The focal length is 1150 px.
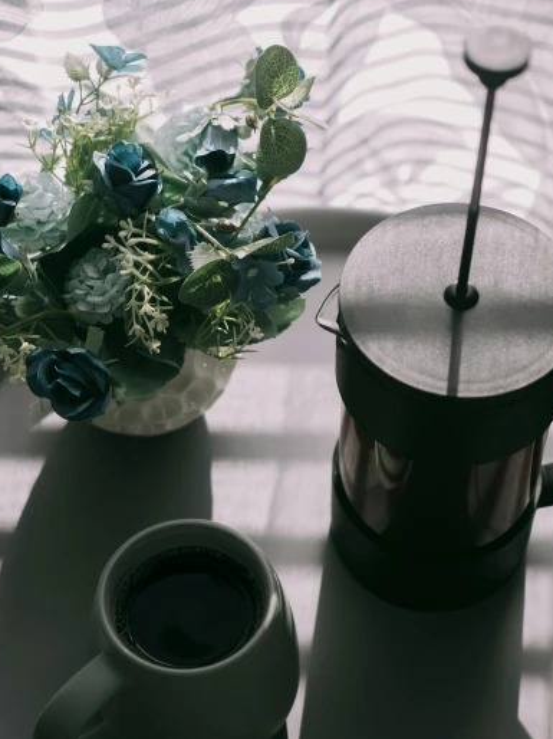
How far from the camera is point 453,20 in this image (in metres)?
0.91

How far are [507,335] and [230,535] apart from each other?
17 cm

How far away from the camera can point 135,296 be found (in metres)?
0.59

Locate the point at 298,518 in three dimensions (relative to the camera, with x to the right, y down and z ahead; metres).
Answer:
(0.01, 0.09, 0.72)

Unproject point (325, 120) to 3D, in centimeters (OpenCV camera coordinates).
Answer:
(4, -22, 100)

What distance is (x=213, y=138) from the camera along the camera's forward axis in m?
0.61

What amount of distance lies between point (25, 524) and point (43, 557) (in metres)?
0.03

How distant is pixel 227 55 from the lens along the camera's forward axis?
930mm

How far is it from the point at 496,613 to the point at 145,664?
0.77 feet

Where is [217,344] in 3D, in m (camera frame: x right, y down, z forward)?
(-0.03, -0.01, 0.63)

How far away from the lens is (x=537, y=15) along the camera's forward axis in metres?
0.89

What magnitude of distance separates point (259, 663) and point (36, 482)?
24 centimetres

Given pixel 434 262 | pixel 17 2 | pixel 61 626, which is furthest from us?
pixel 17 2

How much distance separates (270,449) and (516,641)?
194mm

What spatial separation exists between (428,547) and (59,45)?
1.69 feet

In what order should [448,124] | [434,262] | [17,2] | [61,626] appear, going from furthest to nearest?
[448,124] > [17,2] > [61,626] > [434,262]

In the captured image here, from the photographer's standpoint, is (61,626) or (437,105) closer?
(61,626)

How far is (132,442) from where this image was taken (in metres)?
0.75

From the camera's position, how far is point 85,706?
0.53 metres

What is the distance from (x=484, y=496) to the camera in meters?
0.60

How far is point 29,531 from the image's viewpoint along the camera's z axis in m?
0.71

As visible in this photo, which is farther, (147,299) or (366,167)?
(366,167)
